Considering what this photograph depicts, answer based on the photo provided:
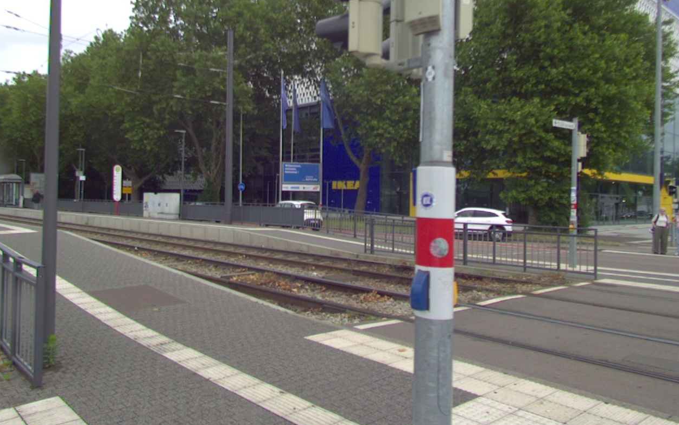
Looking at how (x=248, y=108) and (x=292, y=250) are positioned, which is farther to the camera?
(x=248, y=108)

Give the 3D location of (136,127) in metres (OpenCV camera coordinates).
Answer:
(-17.01, -6.89, 43.95)

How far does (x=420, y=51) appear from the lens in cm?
305

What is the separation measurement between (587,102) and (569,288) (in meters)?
25.9

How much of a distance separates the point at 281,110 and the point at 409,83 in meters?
13.0

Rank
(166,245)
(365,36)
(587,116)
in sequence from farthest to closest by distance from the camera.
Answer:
(587,116) > (166,245) > (365,36)

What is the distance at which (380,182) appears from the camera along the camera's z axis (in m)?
67.2

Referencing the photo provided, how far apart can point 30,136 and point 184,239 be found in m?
49.3

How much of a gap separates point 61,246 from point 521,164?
25.4 m

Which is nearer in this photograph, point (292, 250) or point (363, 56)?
point (363, 56)

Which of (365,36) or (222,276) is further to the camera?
(222,276)

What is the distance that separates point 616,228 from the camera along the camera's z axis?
2156 inches

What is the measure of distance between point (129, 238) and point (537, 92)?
23.1 metres

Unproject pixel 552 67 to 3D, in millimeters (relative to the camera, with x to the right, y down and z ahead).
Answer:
(11911, -7915, 31016)

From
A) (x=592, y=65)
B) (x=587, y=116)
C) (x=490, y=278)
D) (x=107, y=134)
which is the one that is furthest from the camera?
(x=107, y=134)

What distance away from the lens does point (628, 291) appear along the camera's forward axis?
9.56m

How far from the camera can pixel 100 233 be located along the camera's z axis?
2572 centimetres

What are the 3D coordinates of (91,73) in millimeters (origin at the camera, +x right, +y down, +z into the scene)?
(-26537, -14403, 55493)

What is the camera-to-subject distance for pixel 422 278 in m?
11.9

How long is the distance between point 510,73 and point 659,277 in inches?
905

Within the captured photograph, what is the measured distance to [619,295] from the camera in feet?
29.8

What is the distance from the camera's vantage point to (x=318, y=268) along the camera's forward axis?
1223cm

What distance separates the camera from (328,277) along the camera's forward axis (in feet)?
38.0
